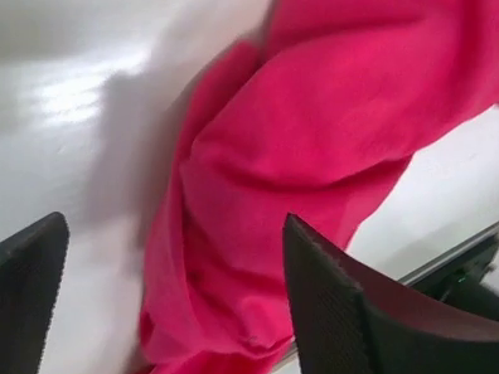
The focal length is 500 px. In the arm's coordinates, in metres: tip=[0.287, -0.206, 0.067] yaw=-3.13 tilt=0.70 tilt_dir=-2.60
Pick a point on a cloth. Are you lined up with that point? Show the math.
Cloth: pixel (436, 3)
Spot straight below the gripper: (89, 146)
Error right in the image ≈ 0.145 m
Error up in the image ≈ 0.042 m
Image right, in the arm's axes = (cos(yaw), sin(yaw)) = (cos(-3.13), sin(-3.13)) = (-1.000, -0.012)
Image up, in the arm's axes = (-sin(yaw), cos(yaw)) = (0.012, -1.000)
Move = error right × image right + error up × image up = 0.145 × (-1.000, -0.012) + 0.042 × (0.012, -1.000) = (-0.144, -0.044) m
Target = tip + move = (0.287, -0.206) + (-0.144, -0.044) = (0.143, -0.250) m
Length of the move = √((-0.144)² + (-0.044)²) = 0.151 m
Lined up (within 0.02 m)? 0.151 ≥ 0.02, so no
